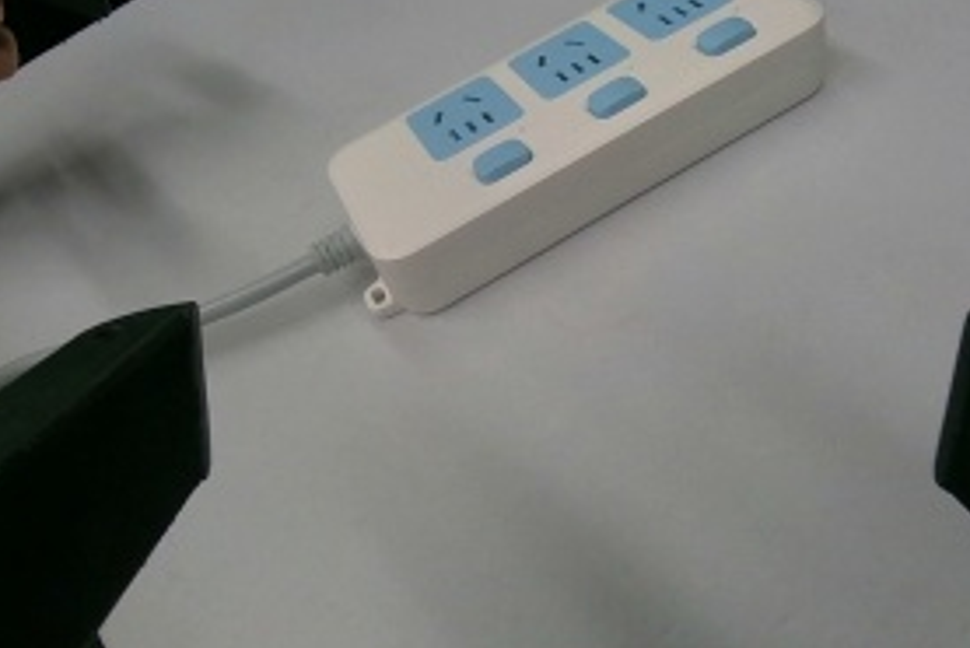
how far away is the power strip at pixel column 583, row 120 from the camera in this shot Roughly 24.2 centimetres from the viewpoint.
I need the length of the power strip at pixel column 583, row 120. I'd put the power strip at pixel column 583, row 120 at 16.5 centimetres.
